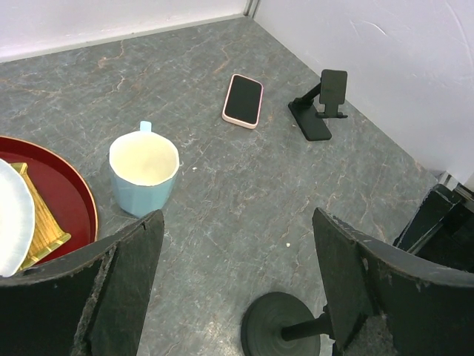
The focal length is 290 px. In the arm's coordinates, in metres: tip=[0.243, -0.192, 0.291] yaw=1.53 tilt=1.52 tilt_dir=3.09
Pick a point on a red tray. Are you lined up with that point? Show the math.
Red tray: at (70, 196)
Spot straight below the gripper: (177, 320)
Offset right in the picture ≈ -0.170 m
Offset up in the picture ≈ 0.147 m
Picture right, in the arm's axes = (cos(yaw), sin(yaw)) = (cos(1.53), sin(1.53)) = (0.041, 0.999)
Picture up, in the arm's axes = (-sin(yaw), cos(yaw)) = (-0.999, 0.041)
Move = offset right × picture right + offset up × picture up = -0.170 × (0.041, 0.999) + 0.147 × (-0.999, 0.041) = (-0.154, -0.164) m
Target = tip + move = (0.243, -0.192) + (-0.154, -0.164) = (0.089, -0.356) m
Distance to move = √((-0.154)² + (-0.164)²) = 0.225 m
Lined up (within 0.02 m)? 0.225 ≥ 0.02, so no
